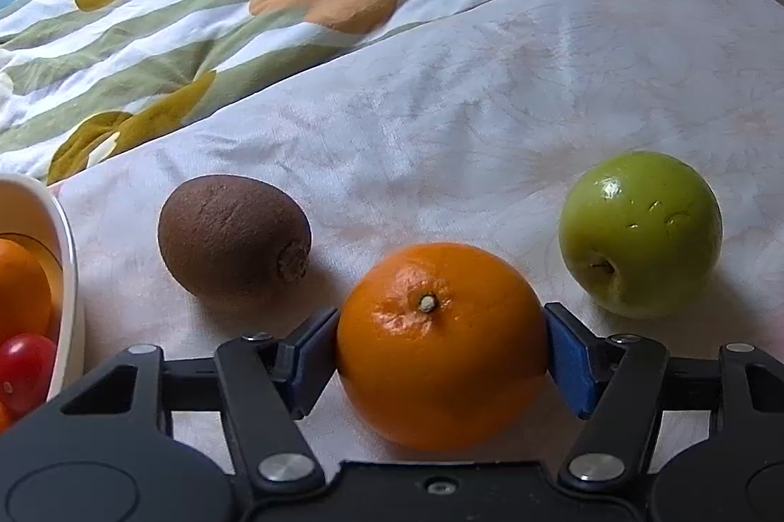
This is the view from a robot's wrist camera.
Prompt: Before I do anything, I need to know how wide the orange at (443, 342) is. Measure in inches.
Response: 2.1 in.

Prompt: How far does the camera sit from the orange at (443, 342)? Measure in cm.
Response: 11.8 cm.

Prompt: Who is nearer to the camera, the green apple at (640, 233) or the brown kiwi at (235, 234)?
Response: The green apple.

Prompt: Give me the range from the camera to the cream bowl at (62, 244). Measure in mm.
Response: 162 mm.

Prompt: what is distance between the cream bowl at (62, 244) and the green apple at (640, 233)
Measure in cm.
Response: 20.3 cm.

